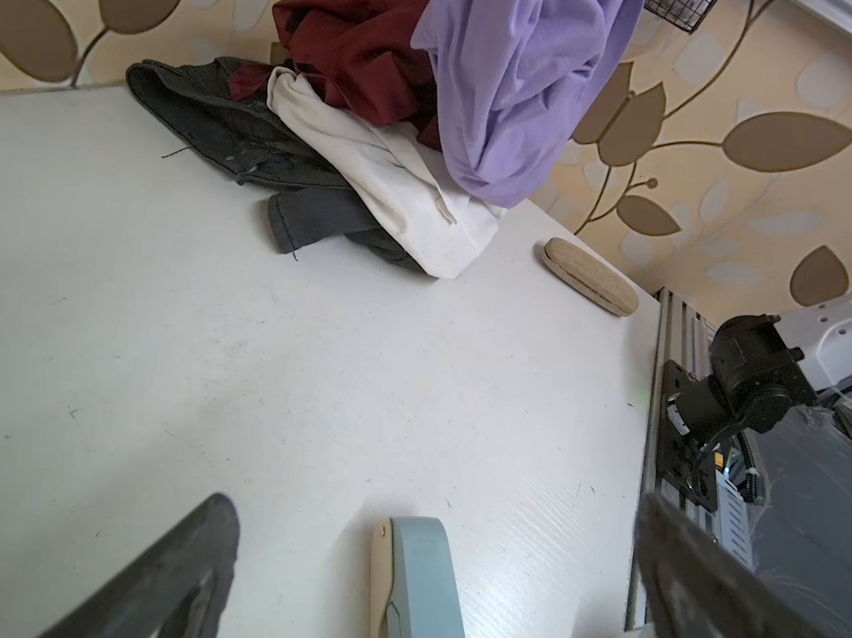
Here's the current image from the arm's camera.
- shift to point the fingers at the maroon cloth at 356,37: left 3.1 in, then up 4.7 in
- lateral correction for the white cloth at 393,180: left
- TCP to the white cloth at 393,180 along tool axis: 13.6 in
